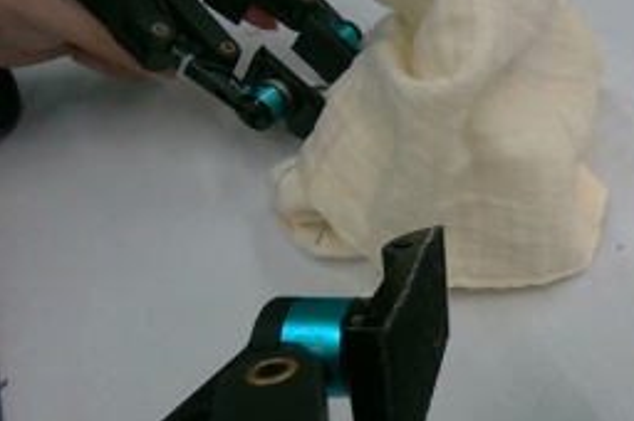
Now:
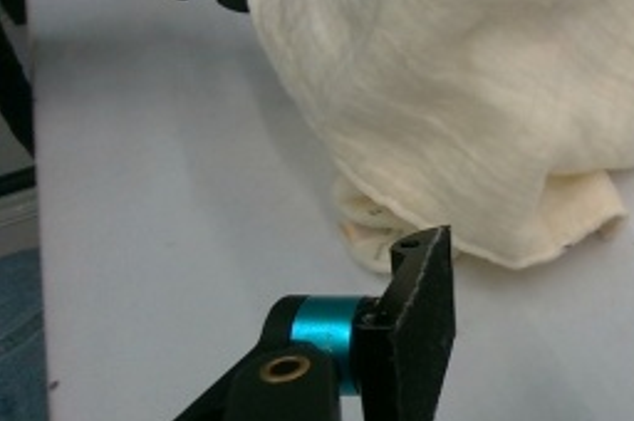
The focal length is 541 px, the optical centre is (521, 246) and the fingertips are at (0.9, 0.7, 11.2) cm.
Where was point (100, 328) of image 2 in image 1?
[50, 328]
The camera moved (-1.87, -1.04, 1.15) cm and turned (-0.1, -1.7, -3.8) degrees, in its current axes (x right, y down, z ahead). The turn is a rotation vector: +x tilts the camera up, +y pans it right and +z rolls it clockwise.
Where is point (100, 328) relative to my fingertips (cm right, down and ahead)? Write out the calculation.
In image 1: (50, 328)
Lens distortion: small
Corrected for the turn = (50, 328) rotated by (0.1, 1.7, 3.8) degrees = (73, 295)
Shift in y = 295 - 328 = -33 px
Pixels from centre = 295 - 246 = 49 px
Depth = (focal length * move down - pixels from centre * move ahead) / shift = (541 * (-1.04) - 49 * 1.15) / (-33) = (-562.64 - 56.35) / (-33) = -618.99 / (-33) = 18.8 cm
Right of the camera ~ -14.8 cm
Down from the camera ~ 2.9 cm
From the fingertips = (right, down, depth) - fingertips = (-14.8, 2.9, 18.8) - (0.9, 0.7, 11.2) = (-15.7, 2.2, 7.6) cm
Is that point where the fingertips would close? no
